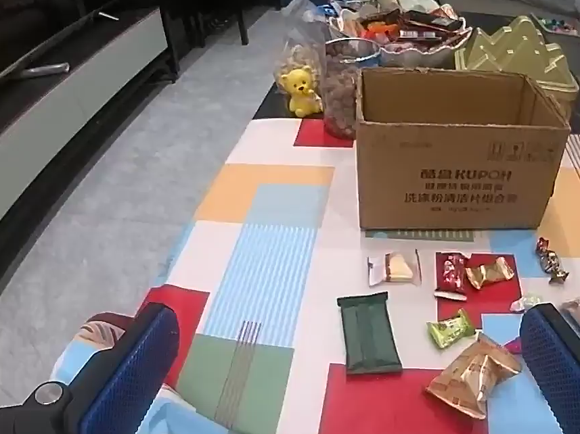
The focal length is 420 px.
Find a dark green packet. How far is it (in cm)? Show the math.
Pixel: (367, 331)
Endpoints: (344, 338), (391, 331)
Size in the image = √((391 - 344)² + (338 - 331)²) = 48 px
Actual size ≈ 4.6 cm
Depth = focal length × actual size / size in the image = 420 × 4.6 / 48 = 40.2 cm
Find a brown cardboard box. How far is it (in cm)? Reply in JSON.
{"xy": [450, 148], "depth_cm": 42.2}
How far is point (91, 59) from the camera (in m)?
1.23
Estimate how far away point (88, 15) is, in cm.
146.7
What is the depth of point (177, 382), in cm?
36.1
